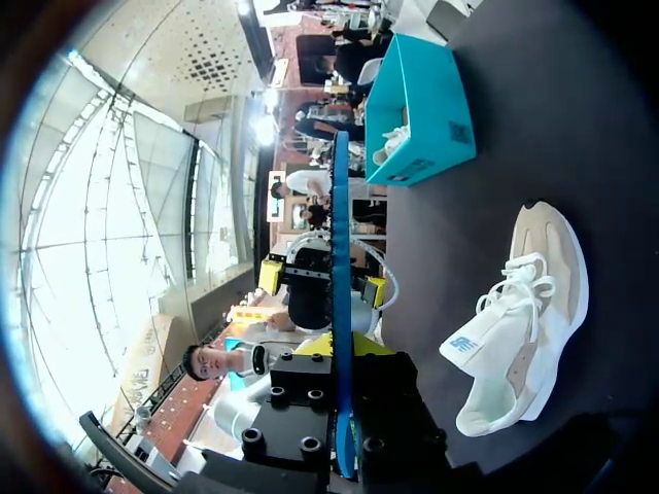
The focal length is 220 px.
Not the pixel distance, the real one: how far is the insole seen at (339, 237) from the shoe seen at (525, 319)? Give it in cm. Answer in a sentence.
It comes to 19 centimeters.

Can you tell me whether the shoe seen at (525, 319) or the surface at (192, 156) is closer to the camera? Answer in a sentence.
It's the shoe seen at (525, 319).

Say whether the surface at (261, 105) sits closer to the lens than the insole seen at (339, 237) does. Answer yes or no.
no

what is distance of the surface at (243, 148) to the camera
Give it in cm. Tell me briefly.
Looks like 512 centimeters.

